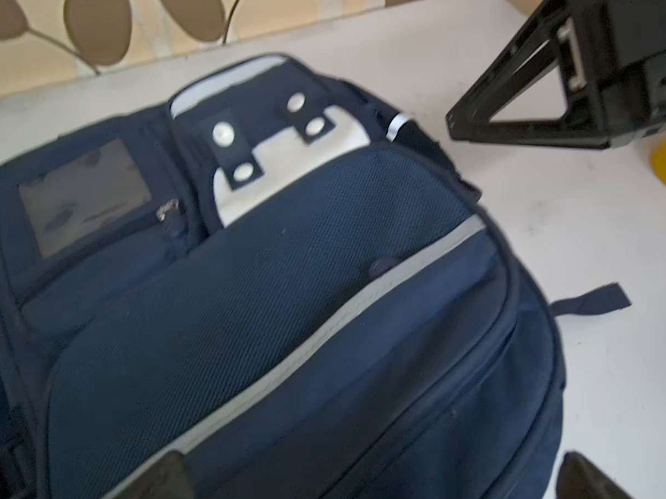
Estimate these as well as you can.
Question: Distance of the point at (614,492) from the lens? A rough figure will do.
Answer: 7 centimetres

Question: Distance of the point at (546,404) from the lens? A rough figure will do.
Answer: 15 centimetres

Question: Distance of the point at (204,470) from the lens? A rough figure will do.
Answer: 16 centimetres

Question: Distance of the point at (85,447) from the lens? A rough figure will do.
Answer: 18 centimetres

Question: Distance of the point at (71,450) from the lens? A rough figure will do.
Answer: 18 centimetres

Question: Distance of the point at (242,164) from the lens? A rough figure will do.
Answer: 28 centimetres

